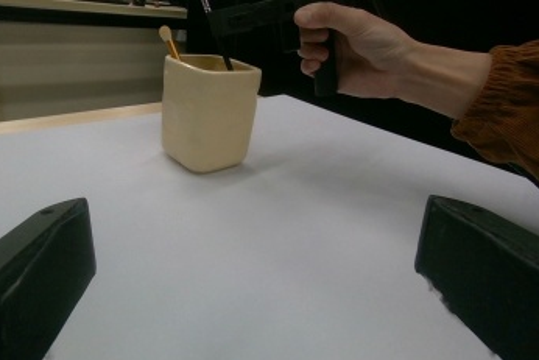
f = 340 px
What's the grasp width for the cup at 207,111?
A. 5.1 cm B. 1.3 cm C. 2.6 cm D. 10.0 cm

D. 10.0 cm

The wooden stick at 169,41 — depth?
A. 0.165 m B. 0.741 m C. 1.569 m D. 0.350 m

D. 0.350 m

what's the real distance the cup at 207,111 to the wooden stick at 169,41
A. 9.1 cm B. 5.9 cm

A. 9.1 cm

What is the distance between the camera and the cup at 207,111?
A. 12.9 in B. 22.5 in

A. 12.9 in

